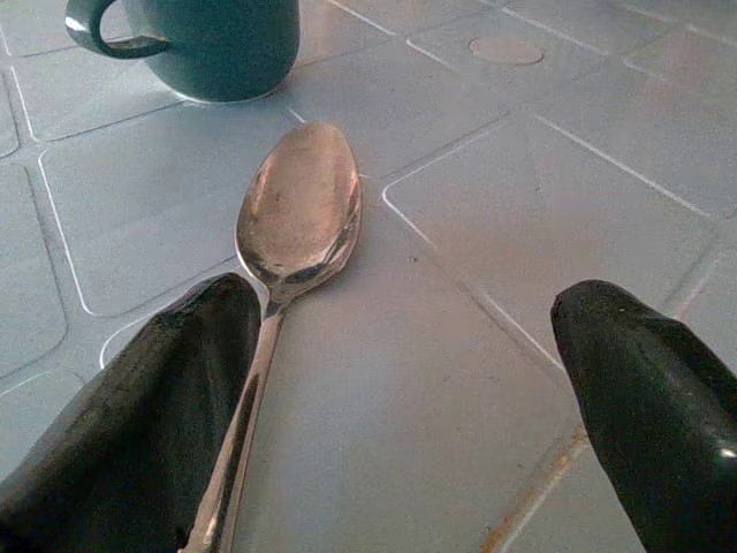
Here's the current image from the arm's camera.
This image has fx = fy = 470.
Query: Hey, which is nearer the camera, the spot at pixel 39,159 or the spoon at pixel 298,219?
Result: The spoon at pixel 298,219
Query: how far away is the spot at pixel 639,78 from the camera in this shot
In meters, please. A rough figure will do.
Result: 0.25 m
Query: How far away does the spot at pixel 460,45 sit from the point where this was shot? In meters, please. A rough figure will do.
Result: 0.28 m
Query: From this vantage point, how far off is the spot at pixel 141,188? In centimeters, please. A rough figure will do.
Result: 17 cm
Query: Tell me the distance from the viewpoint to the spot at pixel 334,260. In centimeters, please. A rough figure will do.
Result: 15 cm
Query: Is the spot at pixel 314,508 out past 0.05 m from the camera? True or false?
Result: True
